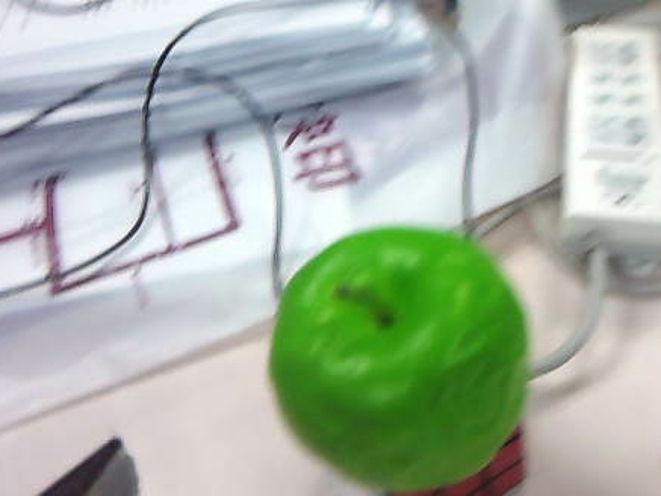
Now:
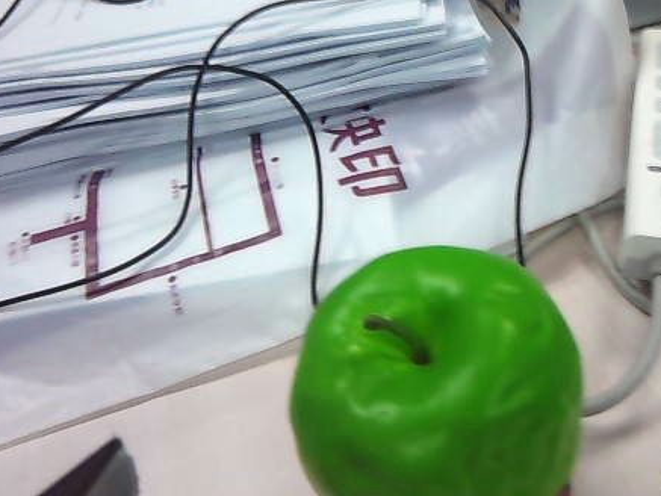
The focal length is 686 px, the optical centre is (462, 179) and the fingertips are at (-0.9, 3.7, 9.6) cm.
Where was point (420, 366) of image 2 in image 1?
[385, 327]
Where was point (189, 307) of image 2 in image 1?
[154, 300]
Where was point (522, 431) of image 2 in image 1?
[477, 375]
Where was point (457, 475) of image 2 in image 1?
[422, 416]
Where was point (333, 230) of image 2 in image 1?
[291, 221]
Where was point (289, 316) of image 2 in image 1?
[253, 302]
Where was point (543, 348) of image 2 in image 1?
[493, 305]
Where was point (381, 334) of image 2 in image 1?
[349, 303]
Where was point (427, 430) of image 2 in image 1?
[395, 378]
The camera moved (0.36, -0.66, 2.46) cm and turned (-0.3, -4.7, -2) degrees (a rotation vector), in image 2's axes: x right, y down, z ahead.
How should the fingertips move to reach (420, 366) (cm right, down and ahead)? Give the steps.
In image 1: (385, 327)
Lens distortion: small
Without the rotation = (385, 327) rotated by (0.3, 4.7, 2) degrees = (437, 321)
Disparity in y = 321 - 366 = -45 px
Pixels from centre = 321 - 179 = 142 px
Depth = (focal length * move down - pixels from centre * move ahead) / disparity = (686 * (-0.66) - 142 * 2.46) / (-45) = (-452.76 - 349.32) / (-45) = -802.08 / (-45) = 17.8 cm
Right of the camera = (x - centre x) * depth / focal length = (420 - 462) * 17.8 / 686 = -1.1 cm
Down from the camera = (y - centre y) * depth / focal length = (366 - 179) * 17.8 / 686 = 4.9 cm
Offset = (right, down, depth) - fingertips = (-1.1, 4.9, 17.8) - (-0.9, 3.7, 9.6) = (-0.2, 1.2, 8.2) cm
Would the fingertips close on that exact spot? no
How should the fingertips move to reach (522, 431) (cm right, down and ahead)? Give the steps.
In image 1: (477, 375)
Lens distortion: small
Without the rotation = (477, 375) rotated by (0.3, 4.7, 2) degrees = (527, 373)
Disparity in y = 373 - 431 = -58 px
Pixels from centre = 373 - 179 = 194 px
Depth = (focal length * move down - pixels from centre * move ahead) / disparity = (686 * (-0.66) - 194 * 2.46) / (-58) = (-452.76 - 477.24) / (-58) = -930 / (-58) = 16.0 cm
Right of the camera = (x - centre x) * depth / focal length = (522 - 462) * 16.0 / 686 = 1.4 cm
Down from the camera = (y - centre y) * depth / focal length = (431 - 179) * 16.0 / 686 = 5.9 cm
Offset = (right, down, depth) - fingertips = (1.4, 5.9, 16.0) - (-0.9, 3.7, 9.6) = (2.3, 2.2, 6.4) cm
Would the fingertips close on that exact spot? no
